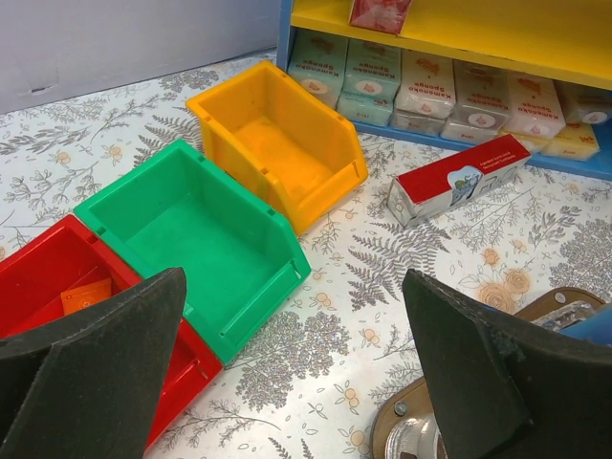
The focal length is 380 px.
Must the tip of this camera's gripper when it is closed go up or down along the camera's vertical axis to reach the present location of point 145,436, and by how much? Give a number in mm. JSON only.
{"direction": "down", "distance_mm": 43}

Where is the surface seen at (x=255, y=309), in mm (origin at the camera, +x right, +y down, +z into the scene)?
(-38, 68, 333)

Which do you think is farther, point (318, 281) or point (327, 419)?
point (318, 281)

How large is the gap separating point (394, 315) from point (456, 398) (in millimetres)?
296

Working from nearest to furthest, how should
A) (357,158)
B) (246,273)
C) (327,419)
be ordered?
(327,419)
(246,273)
(357,158)

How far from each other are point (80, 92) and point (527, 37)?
55.3cm

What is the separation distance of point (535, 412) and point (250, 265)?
338 millimetres

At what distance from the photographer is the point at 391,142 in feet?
1.67

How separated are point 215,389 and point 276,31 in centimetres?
51.7

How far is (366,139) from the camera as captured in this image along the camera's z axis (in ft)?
1.66

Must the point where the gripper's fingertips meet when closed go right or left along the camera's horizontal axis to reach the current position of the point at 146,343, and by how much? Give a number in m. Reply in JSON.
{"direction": "left", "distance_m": 0.044}

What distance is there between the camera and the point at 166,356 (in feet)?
0.42

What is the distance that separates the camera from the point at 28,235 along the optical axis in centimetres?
38.4

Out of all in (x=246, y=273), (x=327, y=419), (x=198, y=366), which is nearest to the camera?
(x=198, y=366)

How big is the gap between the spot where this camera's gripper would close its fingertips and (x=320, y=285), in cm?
25.0

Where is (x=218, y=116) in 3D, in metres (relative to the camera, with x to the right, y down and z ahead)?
(-0.093, -0.135, 0.434)

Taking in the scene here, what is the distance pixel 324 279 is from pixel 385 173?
17.2 cm

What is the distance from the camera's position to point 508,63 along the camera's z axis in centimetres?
39.6

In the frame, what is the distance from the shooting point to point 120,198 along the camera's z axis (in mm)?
342

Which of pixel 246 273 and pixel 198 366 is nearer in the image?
pixel 198 366

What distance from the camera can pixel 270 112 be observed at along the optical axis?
0.49 meters

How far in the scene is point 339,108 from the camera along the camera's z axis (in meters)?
0.49

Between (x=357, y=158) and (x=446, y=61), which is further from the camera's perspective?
(x=446, y=61)

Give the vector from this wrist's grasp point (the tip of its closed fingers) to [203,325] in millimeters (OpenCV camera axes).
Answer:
(-74, 55, 148)

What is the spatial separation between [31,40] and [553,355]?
0.57m

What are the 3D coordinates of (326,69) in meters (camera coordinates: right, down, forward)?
(0.035, -0.203, 0.462)

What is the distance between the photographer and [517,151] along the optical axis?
46.0 centimetres
